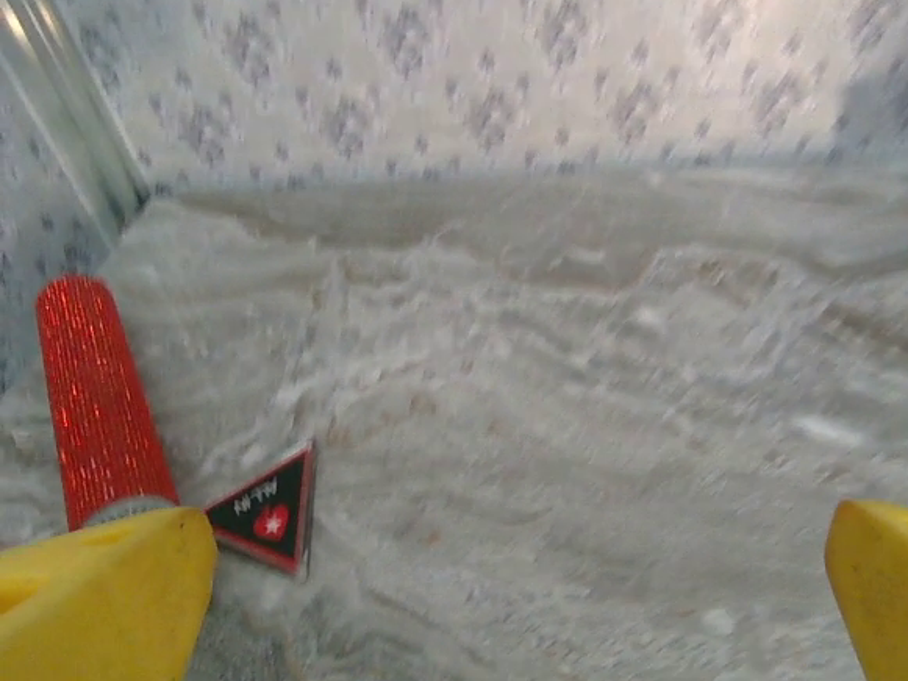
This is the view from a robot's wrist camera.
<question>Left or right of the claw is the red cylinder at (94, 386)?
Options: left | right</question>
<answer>left</answer>
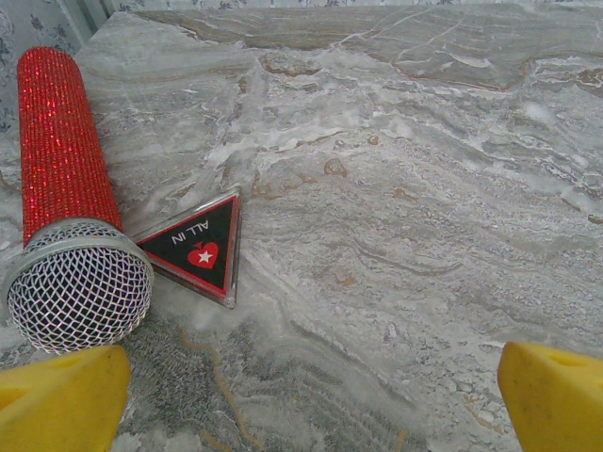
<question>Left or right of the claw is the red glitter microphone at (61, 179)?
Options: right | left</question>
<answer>left</answer>
